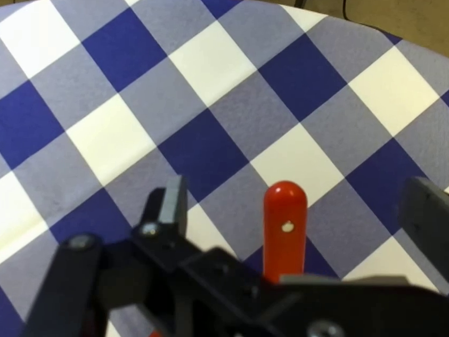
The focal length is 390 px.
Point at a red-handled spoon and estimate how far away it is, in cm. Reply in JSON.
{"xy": [285, 235], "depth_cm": 16.0}
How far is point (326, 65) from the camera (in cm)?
25.4
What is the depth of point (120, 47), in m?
0.257
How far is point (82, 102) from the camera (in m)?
0.251
